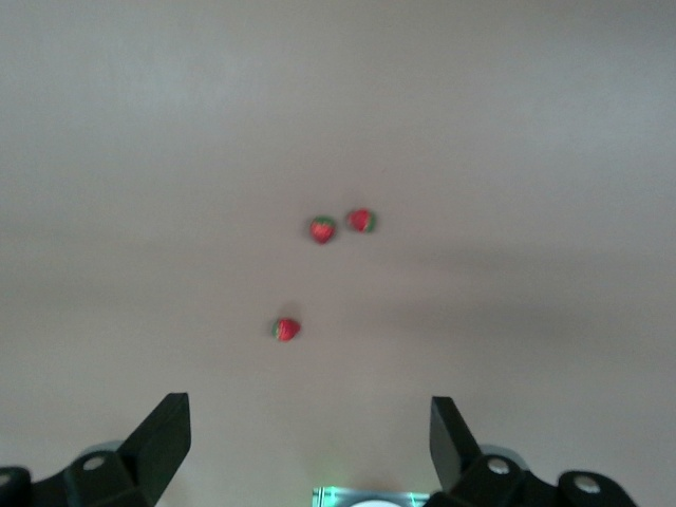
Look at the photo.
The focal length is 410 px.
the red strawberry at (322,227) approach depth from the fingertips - 14.6 inches.
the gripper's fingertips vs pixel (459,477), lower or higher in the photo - Higher.
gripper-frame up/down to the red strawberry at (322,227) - Up 2.1 inches.
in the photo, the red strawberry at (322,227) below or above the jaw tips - Above.
